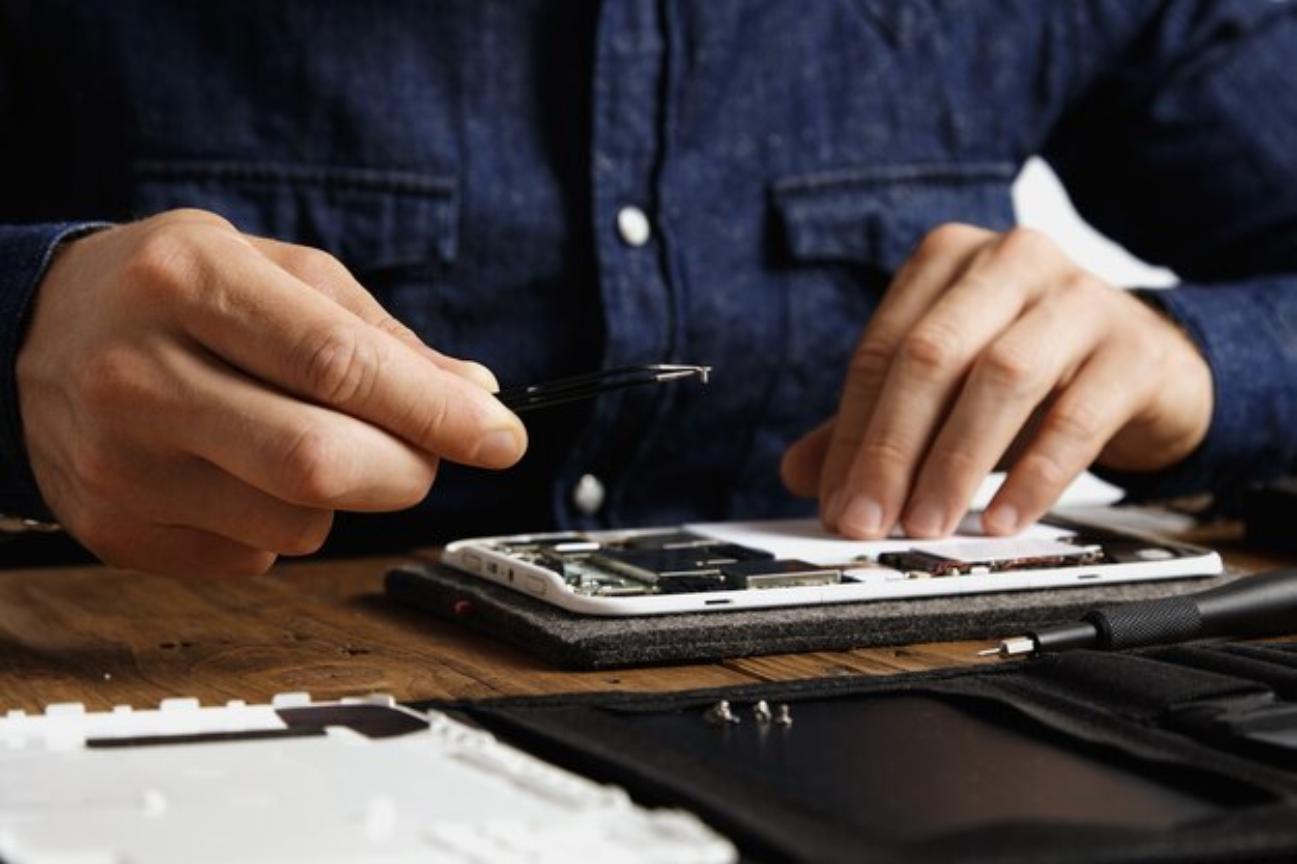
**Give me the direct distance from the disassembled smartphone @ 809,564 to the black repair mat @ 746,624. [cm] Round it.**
About 5cm

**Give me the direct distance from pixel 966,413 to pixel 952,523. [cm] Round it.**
About 3cm

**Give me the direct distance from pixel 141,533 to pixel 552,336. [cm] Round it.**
About 28cm

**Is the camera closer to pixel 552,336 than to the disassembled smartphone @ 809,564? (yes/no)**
No

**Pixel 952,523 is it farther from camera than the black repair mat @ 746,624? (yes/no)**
Yes

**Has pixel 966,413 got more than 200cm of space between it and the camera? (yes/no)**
No

